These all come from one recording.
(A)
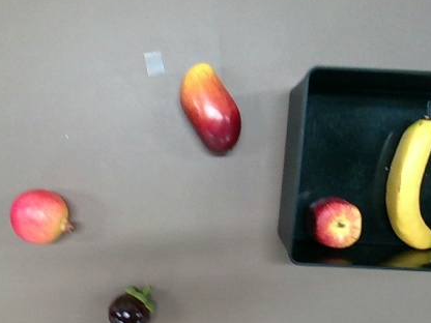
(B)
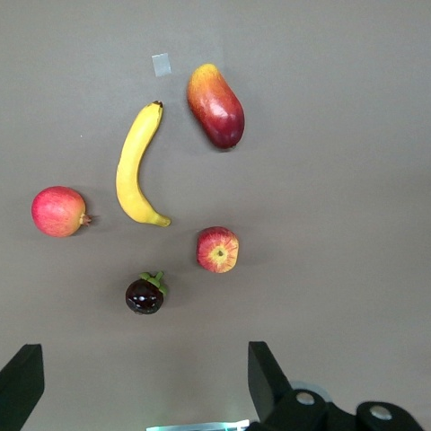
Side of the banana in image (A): right.
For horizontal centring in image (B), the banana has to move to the right.
